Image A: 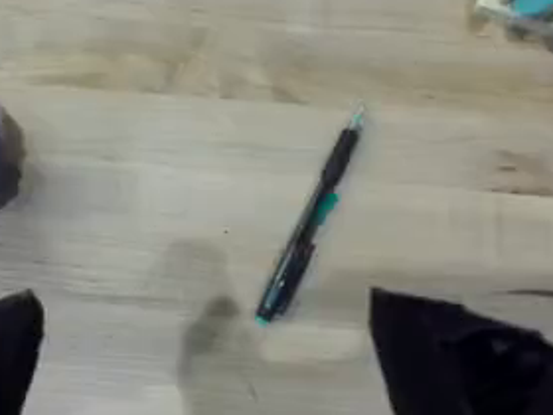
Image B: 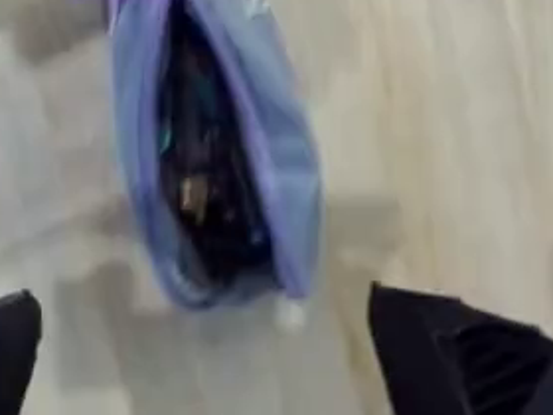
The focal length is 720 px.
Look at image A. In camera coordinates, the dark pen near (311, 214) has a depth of 447 millimeters.
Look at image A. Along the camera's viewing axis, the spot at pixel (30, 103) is 461 millimeters out.
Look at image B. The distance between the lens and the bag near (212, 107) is 381 millimeters.
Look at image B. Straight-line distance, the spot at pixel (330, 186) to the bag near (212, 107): 92 millimeters.
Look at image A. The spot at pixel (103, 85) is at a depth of 464 millimeters.
